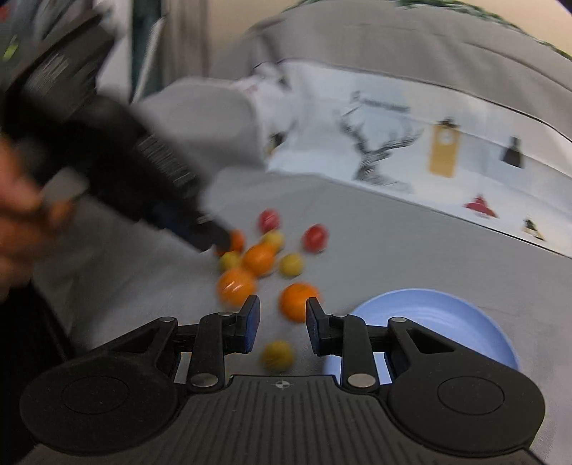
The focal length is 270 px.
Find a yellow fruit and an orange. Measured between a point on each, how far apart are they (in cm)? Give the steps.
Yellow fruit: at (292, 262), depth ≈ 28.9 cm
Orange: at (295, 296), depth ≈ 24.0 cm
Difference in the image plane ≈ 2.7 cm
Depth difference = 28.9 - 24.0 = 4.9 cm
Distance = sqrt(difference in the image plane^2 + depth difference^2) = sqrt(2.7^2 + 4.9^2) = 5.6 cm
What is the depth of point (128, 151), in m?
0.100
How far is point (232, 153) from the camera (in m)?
0.425
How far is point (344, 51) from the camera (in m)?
0.483
